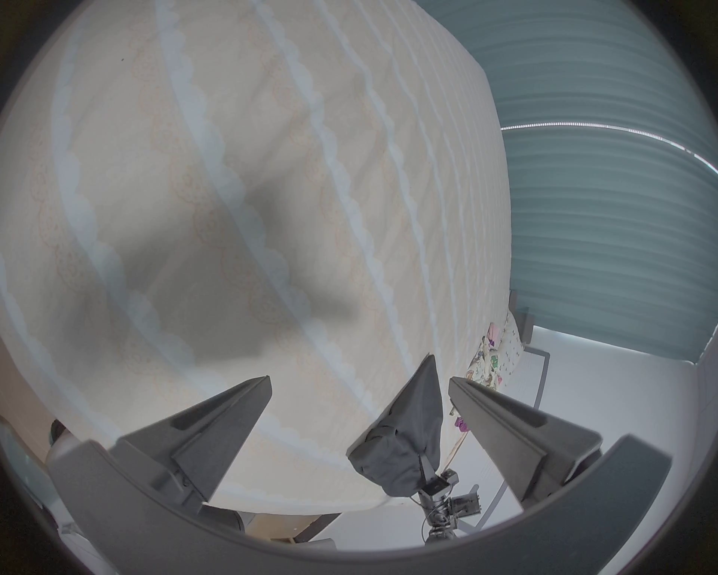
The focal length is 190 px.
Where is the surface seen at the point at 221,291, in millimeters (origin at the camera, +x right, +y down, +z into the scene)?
(-76, 2, 94)

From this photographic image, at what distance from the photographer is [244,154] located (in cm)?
8.6

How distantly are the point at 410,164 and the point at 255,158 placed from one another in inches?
6.25

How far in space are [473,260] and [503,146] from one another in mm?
887

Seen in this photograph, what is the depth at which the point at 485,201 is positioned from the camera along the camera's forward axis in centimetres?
41.7

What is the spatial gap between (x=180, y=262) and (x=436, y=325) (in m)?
0.315

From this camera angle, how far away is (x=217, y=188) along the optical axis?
8.2cm

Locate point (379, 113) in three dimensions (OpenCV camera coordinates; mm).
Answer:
(20, -163, 143)

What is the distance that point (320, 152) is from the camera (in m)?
0.117

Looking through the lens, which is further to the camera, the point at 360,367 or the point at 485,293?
the point at 485,293

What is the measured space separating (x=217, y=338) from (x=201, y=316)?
1.6cm

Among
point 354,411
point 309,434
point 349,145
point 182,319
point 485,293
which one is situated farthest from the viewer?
point 485,293

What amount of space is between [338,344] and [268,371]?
6.1 centimetres

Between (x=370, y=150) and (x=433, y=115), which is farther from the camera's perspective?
(x=433, y=115)

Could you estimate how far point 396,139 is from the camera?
164 mm

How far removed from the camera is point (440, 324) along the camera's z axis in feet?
1.009

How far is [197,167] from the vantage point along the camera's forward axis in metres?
0.071

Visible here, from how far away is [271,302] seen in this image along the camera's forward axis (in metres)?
0.116

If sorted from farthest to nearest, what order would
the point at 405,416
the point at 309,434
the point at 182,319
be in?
the point at 405,416, the point at 309,434, the point at 182,319

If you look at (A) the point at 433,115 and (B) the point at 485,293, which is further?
(B) the point at 485,293

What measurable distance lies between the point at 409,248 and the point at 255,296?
160 millimetres

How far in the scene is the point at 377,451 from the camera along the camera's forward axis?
7.97 inches

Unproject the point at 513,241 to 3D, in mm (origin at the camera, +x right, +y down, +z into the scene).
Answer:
(1242, -372, 1280)
